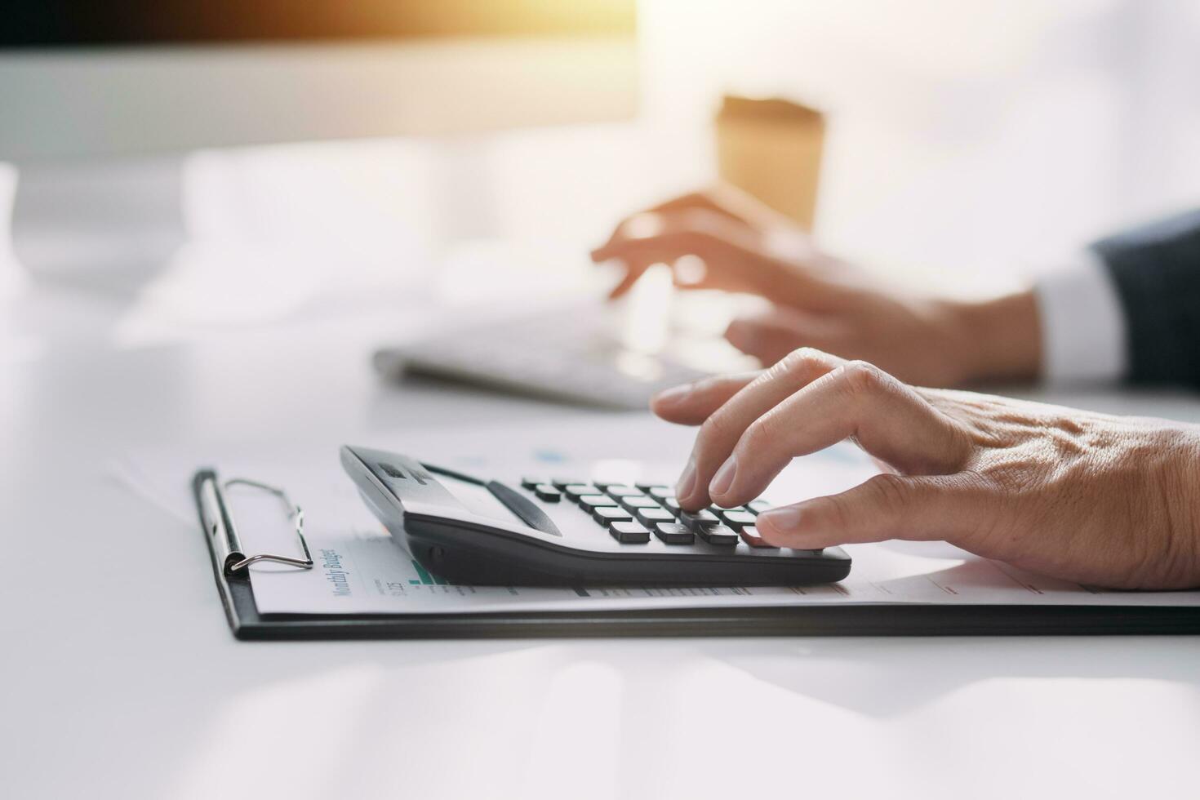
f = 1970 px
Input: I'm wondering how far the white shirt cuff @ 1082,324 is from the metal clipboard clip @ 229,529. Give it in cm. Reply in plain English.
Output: I get 49.1 cm.
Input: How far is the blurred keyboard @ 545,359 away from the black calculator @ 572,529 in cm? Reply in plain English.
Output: Looks like 27.4 cm.
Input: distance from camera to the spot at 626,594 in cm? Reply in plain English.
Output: Roughly 69.5 cm.
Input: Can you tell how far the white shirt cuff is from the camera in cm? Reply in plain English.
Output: It's about 101.4 cm away.
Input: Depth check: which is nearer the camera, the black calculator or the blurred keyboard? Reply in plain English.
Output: The black calculator, I think.
